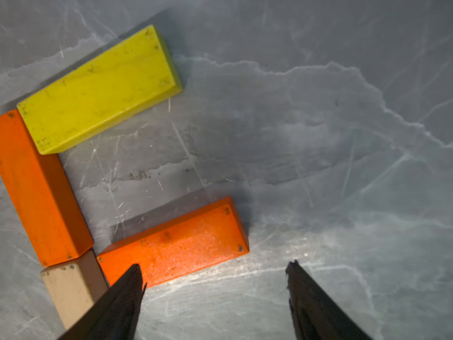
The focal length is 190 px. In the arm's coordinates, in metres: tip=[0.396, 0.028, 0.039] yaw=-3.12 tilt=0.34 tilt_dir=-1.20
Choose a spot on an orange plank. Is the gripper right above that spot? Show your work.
Orange plank: at (179, 238)
Spot straight below the gripper: (219, 258)
Gap right in the image ≈ -0.024 m
Gap up in the image ≈ 0.010 m
Image right, in the arm's axes = (cos(yaw), sin(yaw)) = (cos(-3.12), sin(-3.12)) = (-1.000, -0.022)
Image up, in the arm's axes = (-sin(yaw), cos(yaw)) = (0.022, -1.000)
Move = gap right × image right + gap up × image up = -0.024 × (-1.000, -0.022) + 0.010 × (0.022, -1.000) = (0.024, -0.009) m
Goal = tip + move = (0.396, 0.028) + (0.024, -0.009) = (0.420, 0.019) m
Length of the move = √(0.024² + (-0.009)²) = 0.026 m
Lined up (within 0.02 m)? 0.026 ≥ 0.02, so no
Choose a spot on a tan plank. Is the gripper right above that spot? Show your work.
Tan plank: at (73, 285)
Spot straight below the gripper: (219, 258)
Gap right in the image ≈ -0.095 m
Gap up in the image ≈ -0.026 m
Image right, in the arm's axes = (cos(yaw), sin(yaw)) = (cos(-3.12), sin(-3.12)) = (-1.000, -0.022)
Image up, in the arm's axes = (-sin(yaw), cos(yaw)) = (0.022, -1.000)
Move = gap right × image right + gap up × image up = -0.095 × (-1.000, -0.022) + (-0.026) × (0.022, -1.000) = (0.094, 0.028) m
Goal = tip + move = (0.396, 0.028) + (0.094, 0.028) = (0.490, 0.056) m
Length of the move = √(0.094² + 0.028²) = 0.098 m
Lined up (within 0.02 m)? 0.098 ≥ 0.02, so no
